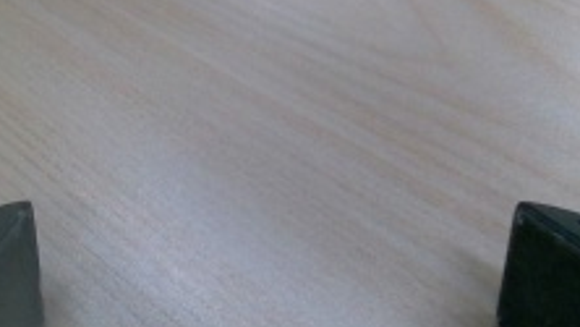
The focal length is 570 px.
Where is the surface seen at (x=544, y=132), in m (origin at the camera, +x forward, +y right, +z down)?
(0.128, 0.053, -0.006)

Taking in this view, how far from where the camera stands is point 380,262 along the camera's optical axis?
0.354 ft

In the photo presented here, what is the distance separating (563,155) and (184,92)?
0.264ft

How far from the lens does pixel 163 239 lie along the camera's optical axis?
10.6 cm

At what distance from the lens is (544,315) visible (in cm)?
8.2

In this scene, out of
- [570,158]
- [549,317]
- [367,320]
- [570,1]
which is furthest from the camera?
[570,1]

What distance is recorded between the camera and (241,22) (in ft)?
0.45

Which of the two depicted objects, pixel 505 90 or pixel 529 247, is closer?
pixel 529 247

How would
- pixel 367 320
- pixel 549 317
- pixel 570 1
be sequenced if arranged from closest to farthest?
1. pixel 549 317
2. pixel 367 320
3. pixel 570 1

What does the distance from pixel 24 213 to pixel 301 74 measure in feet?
0.23

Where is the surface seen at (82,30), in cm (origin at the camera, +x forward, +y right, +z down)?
(13.2, -4.9, -3.2)

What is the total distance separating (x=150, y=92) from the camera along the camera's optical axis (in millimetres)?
124

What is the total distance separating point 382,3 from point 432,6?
0.01m

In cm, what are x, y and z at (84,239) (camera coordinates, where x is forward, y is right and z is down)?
(10.4, -3.9, 1.4)

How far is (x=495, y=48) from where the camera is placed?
0.14m

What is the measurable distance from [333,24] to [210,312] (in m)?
0.08

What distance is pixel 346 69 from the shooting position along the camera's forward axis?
0.13 metres

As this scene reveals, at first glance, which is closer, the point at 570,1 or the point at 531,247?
the point at 531,247

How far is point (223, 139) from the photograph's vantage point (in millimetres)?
119

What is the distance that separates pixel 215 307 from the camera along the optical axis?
100mm

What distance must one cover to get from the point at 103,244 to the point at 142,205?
0.43 inches

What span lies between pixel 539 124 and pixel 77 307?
102 mm

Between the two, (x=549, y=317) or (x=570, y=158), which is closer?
(x=549, y=317)
